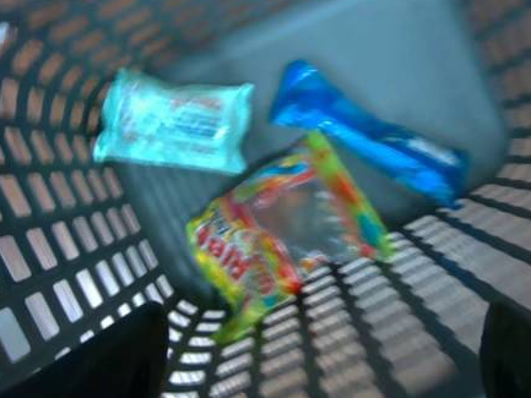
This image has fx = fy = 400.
Query: To drag the blue packet at column 373, row 146 away from the teal packet at column 172, row 118, should I pull it rightward in the picture?
Result: yes
Query: Does nudging the yellow-edged packet at column 281, row 227 toward the left edge of the picture mean closing in on the teal packet at column 172, row 118 sideways?
Result: yes
Query: Which way, right or left, should the view swing so the shot moves off the yellow-edged packet at column 281, row 227 and onto the blue packet at column 373, row 146?
Result: right
